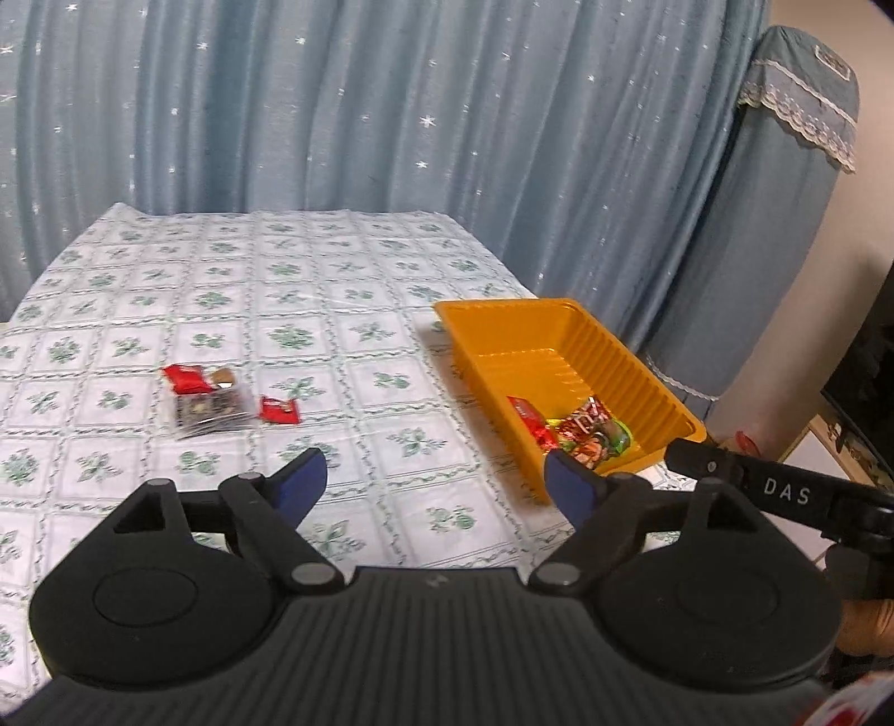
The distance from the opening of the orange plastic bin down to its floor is 7 centimetres.
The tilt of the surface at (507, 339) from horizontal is 74°.
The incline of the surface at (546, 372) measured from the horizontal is 1°.
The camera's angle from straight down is 53°.
